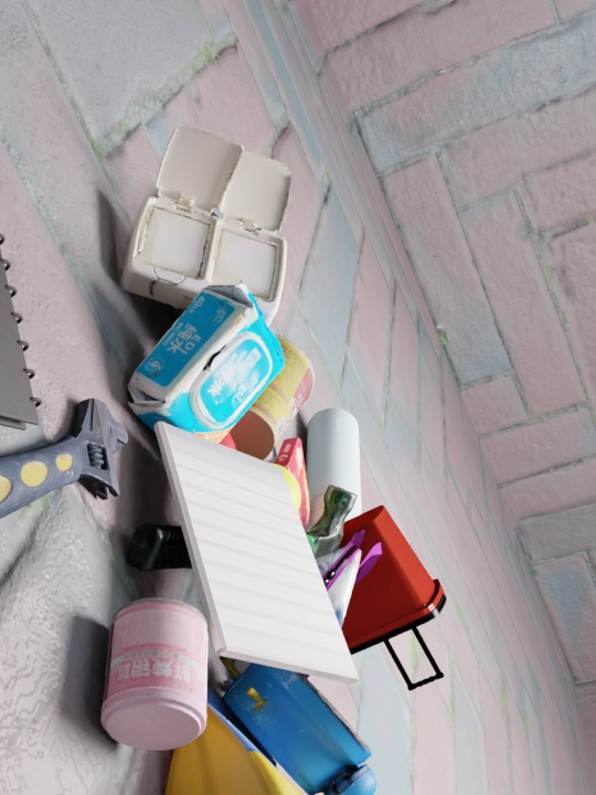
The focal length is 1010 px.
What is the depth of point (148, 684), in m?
0.628
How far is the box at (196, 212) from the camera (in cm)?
90.6
